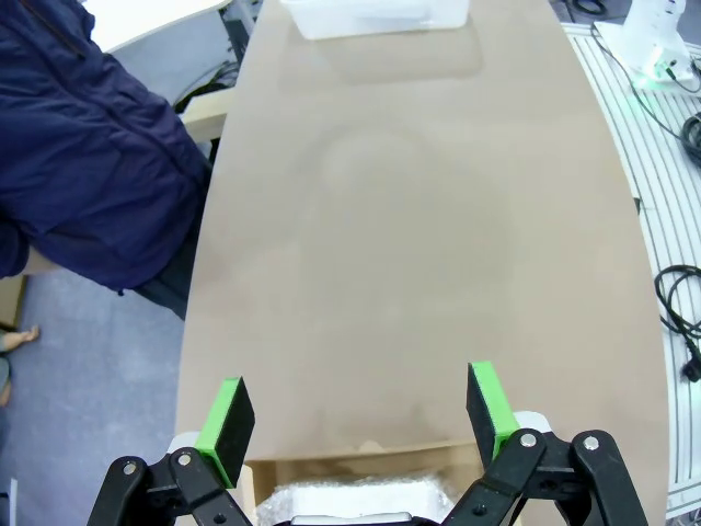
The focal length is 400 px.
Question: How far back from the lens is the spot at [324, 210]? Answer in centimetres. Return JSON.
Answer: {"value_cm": 50.4}

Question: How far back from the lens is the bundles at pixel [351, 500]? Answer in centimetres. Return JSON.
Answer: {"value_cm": 31.2}

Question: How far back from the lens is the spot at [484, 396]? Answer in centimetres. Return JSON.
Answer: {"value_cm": 11.5}

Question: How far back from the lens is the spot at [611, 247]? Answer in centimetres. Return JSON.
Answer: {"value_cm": 42.3}

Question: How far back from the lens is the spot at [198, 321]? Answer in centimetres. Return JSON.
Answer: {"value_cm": 48.1}

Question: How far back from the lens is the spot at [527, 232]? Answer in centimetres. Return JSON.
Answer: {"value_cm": 44.9}

